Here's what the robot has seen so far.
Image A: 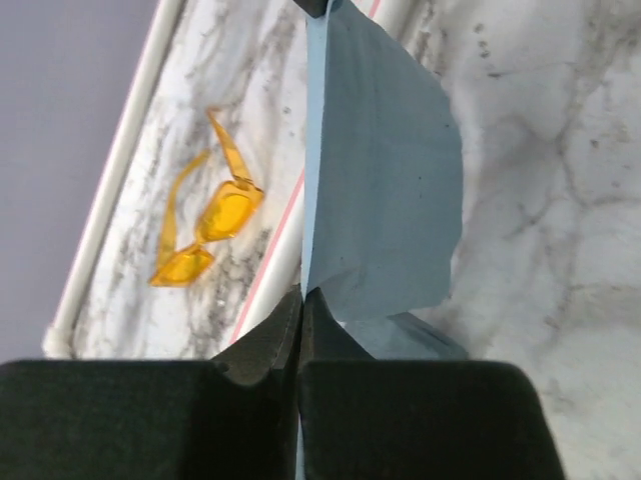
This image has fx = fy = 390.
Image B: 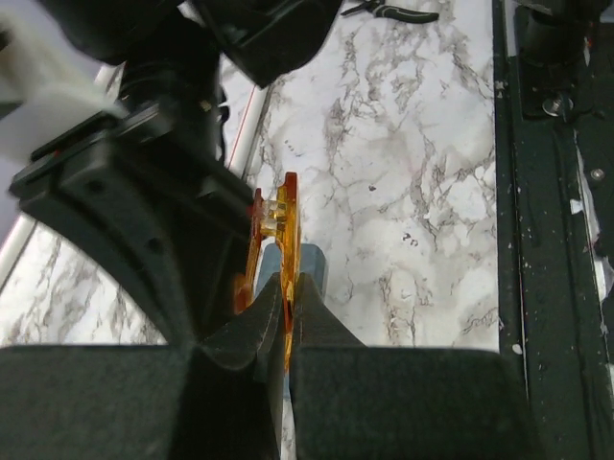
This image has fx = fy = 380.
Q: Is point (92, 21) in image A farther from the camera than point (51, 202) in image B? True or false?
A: True
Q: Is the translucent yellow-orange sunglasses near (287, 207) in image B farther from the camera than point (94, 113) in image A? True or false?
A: False
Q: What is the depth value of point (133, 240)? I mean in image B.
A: 15.5 cm
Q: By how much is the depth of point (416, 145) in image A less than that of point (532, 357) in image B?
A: 15.2 cm
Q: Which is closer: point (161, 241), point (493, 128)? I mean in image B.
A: Point (161, 241)
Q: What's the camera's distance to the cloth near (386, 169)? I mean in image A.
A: 16.5 cm
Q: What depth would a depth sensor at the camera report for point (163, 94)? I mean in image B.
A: 18.6 cm
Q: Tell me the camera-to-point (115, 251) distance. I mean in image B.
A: 16.0 cm
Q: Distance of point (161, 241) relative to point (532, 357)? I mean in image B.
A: 33.8 cm
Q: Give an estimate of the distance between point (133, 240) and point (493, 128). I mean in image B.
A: 43.9 cm
